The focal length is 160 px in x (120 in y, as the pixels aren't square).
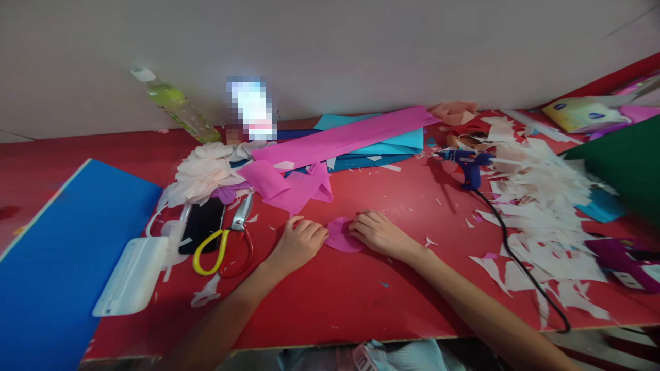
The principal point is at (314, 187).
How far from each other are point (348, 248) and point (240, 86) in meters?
0.526

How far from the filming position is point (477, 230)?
329 millimetres

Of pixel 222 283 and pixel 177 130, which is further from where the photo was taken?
pixel 177 130

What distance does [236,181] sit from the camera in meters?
0.378

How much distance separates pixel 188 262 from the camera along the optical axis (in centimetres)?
31.6

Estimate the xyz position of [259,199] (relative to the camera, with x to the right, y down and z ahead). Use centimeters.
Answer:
(-12.8, 3.8, 37.4)

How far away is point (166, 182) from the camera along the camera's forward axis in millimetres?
416

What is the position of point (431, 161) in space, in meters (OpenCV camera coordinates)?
(0.301, -0.089, 0.418)

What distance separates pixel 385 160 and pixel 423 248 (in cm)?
27.6

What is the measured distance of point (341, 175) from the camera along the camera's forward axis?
0.401m

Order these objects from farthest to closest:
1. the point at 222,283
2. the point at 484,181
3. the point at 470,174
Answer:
the point at 484,181, the point at 470,174, the point at 222,283

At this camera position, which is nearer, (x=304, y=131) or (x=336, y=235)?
(x=336, y=235)

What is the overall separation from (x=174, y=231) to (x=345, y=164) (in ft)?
1.391

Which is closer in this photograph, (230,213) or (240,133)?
(230,213)

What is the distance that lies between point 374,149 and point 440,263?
0.336 m

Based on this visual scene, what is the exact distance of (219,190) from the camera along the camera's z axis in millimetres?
380

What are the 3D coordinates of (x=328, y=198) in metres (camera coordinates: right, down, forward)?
(0.031, 0.033, 0.364)

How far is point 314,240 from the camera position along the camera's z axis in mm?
275

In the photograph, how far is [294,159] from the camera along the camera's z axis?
0.408 m

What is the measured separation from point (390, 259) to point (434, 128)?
0.494 m

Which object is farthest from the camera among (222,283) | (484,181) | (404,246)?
(484,181)

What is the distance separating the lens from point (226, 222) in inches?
13.60

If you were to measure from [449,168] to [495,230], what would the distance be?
0.198 meters
